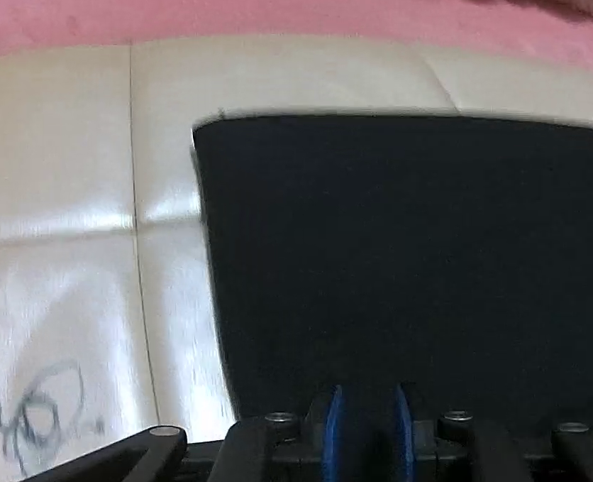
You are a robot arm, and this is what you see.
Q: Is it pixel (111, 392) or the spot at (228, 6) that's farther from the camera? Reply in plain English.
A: The spot at (228, 6) is the farther one.
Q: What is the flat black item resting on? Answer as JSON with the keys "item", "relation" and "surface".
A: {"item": "flat black item", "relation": "on", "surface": "shiny cream surface with seams"}
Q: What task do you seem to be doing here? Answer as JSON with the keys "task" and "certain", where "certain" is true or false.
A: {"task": "possibly handling or folding a flat black item", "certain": false}
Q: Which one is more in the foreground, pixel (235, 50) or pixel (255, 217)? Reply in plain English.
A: Looks like pixel (255, 217).
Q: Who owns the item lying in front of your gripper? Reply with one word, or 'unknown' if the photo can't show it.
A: unknown
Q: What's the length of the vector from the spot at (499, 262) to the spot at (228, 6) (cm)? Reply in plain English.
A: Roughly 25.6 centimetres in a straight line.
